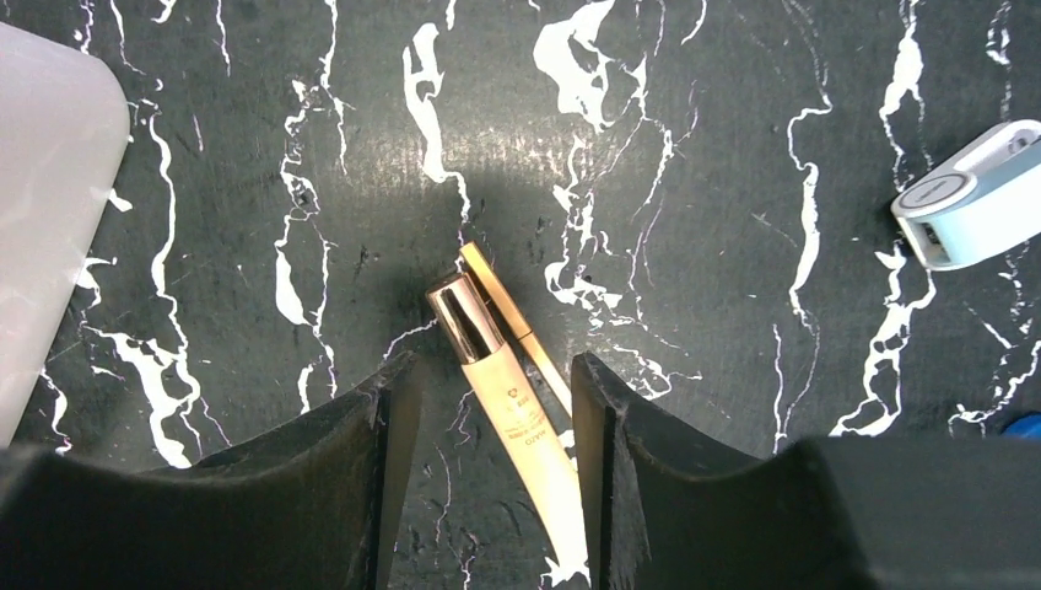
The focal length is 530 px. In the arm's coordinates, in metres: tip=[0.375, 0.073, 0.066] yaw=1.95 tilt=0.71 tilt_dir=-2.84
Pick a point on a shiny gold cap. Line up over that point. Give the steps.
Shiny gold cap: pixel (464, 318)
Spot straight below the gripper: (490, 333)
Offset right in the picture ≈ -0.009 m
Offset up in the picture ≈ 0.005 m
Picture right, in the arm's axes = (cos(yaw), sin(yaw)) = (cos(1.95), sin(1.95)) = (-0.370, 0.929)
Picture up, in the arm's axes = (-sin(yaw), cos(yaw)) = (-0.929, -0.370)
Move = offset right × picture right + offset up × picture up = -0.009 × (-0.370, 0.929) + 0.005 × (-0.929, -0.370) = (-0.001, -0.010) m
Goal = tip + move = (0.375, 0.073) + (-0.001, -0.010) = (0.374, 0.063) m
Distance to move = √((-0.001)² + (-0.010)²) = 0.010 m
Lined up before the move (within 0.02 m)? 0.010 < 0.02, so yes
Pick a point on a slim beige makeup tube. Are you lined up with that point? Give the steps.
Slim beige makeup tube: pixel (492, 371)
Spot straight below the gripper: (490, 333)
Offset right in the picture ≈ 0.001 m
Offset up in the picture ≈ -0.014 m
Picture right, in the arm's axes = (cos(yaw), sin(yaw)) = (cos(1.95), sin(1.95)) = (-0.370, 0.929)
Picture up, in the arm's axes = (-sin(yaw), cos(yaw)) = (-0.929, -0.370)
Move = offset right × picture right + offset up × picture up = 0.001 × (-0.370, 0.929) + (-0.014) × (-0.929, -0.370) = (0.013, 0.006) m
Goal = tip + move = (0.375, 0.073) + (0.013, 0.006) = (0.388, 0.079) m
Distance to move = √(0.013² + 0.006²) = 0.014 m
Lined up (within 0.02 m)? 0.014 < 0.02, so yes
